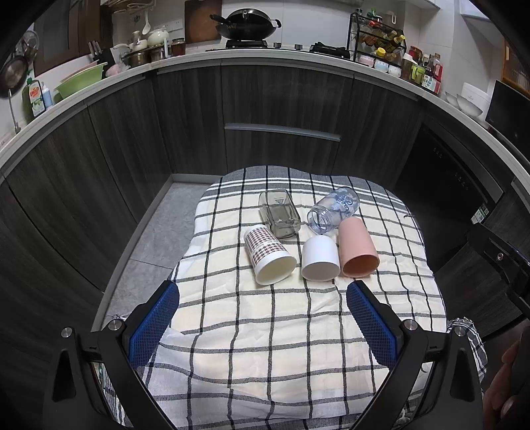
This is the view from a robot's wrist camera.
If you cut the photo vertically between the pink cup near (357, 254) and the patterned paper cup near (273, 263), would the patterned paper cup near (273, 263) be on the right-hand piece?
no
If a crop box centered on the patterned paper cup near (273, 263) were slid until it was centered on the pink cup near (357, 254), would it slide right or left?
right
